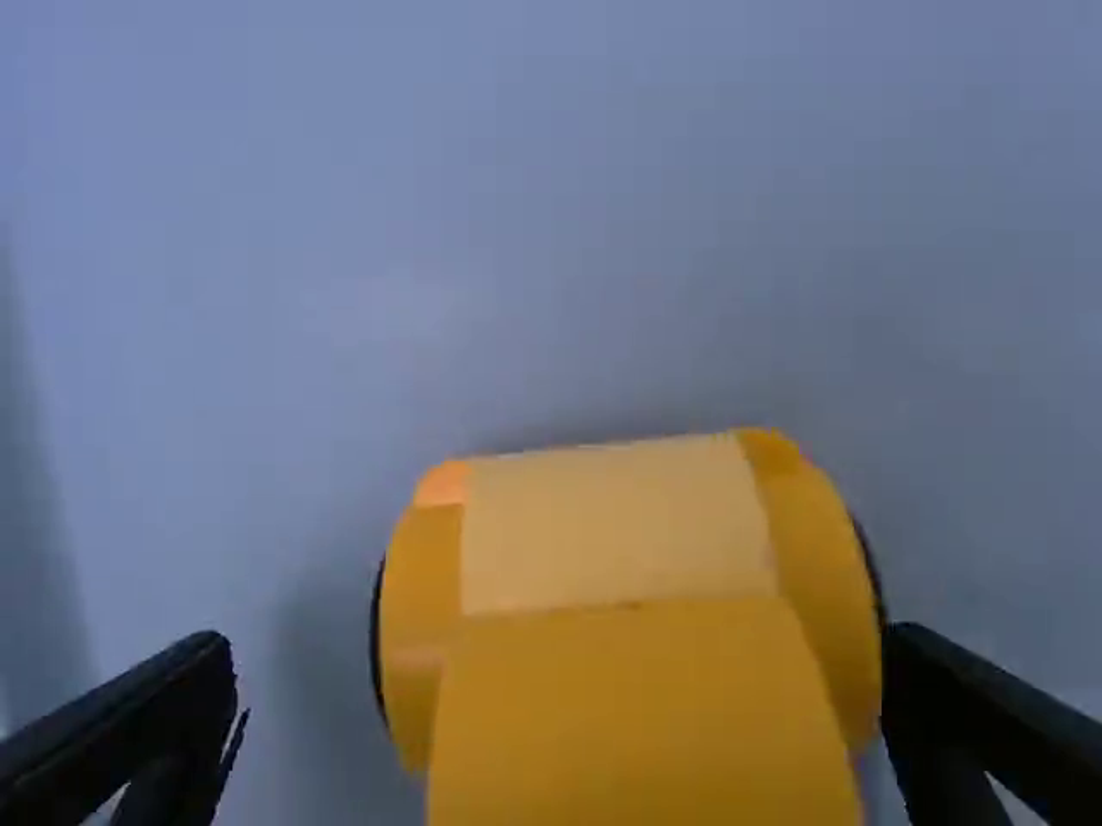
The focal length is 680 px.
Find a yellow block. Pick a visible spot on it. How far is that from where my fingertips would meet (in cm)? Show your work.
Where the fingertips would meet: pixel (558, 668), depth ≈ 9.5 cm
Yellow block: pixel (641, 520), depth ≈ 7.6 cm
Forward = object depth − fingertip depth = 7.6 − 9.5 = -1.9 cm
Right of the fingertips ≈ 0.9 cm
Down from the fingertips ≈ -2.4 cm
Distance = √(forward² + right² + down²) = √((-1.9)² + 0.9² + (-2.4)²) = 3.2 cm
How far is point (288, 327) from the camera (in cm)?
11.6
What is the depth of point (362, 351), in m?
0.114
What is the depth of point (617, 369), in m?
0.111
